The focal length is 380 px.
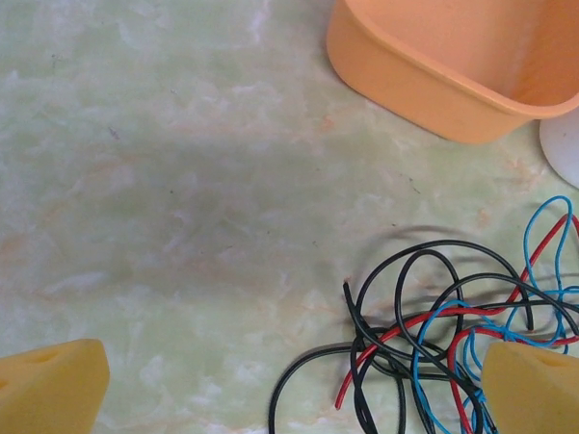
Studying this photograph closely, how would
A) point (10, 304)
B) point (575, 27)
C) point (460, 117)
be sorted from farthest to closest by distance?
point (575, 27)
point (460, 117)
point (10, 304)

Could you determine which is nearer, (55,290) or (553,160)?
(55,290)

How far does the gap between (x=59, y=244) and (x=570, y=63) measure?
32.1 cm

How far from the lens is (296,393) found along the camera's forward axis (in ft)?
0.669

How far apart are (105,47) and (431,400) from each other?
0.291 meters

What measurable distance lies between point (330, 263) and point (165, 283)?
95mm

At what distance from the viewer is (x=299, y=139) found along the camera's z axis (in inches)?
9.63

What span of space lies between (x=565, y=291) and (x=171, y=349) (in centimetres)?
24.1

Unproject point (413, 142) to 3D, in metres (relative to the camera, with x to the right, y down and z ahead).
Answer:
(0.085, -0.051, 0.258)

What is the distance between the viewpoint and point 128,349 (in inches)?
7.70

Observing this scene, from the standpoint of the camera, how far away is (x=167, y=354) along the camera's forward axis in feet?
0.650

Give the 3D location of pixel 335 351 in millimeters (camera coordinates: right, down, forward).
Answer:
(26, 76, 211)

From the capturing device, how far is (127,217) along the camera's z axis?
0.213 metres

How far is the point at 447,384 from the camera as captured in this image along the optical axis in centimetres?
21.9

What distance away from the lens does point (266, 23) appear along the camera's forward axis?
264mm

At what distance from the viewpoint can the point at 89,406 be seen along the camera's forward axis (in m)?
0.087

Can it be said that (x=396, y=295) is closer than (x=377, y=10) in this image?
Yes

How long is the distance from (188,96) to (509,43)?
248 millimetres

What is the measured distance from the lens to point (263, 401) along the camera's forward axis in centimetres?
20.0

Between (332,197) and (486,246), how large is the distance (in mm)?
107

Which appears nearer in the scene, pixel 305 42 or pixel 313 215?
pixel 313 215

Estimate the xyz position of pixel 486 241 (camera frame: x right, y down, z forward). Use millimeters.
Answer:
(131, 16, 249)

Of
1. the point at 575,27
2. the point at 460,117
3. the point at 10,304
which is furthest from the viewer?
the point at 575,27
